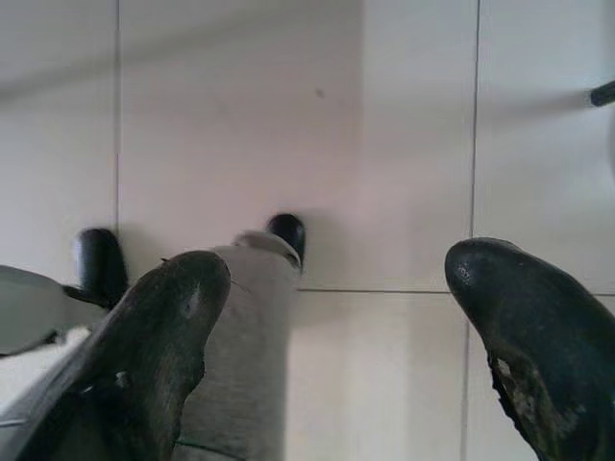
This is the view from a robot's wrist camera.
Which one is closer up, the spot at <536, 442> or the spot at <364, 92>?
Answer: spot at <536, 442>
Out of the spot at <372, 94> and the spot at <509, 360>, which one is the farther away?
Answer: spot at <372, 94>
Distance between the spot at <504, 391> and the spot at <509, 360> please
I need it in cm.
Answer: 0.8
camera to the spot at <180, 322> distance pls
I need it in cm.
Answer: 7.4
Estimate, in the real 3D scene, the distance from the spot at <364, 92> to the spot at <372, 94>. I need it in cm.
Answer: 1.3
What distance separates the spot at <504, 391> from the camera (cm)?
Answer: 7.8
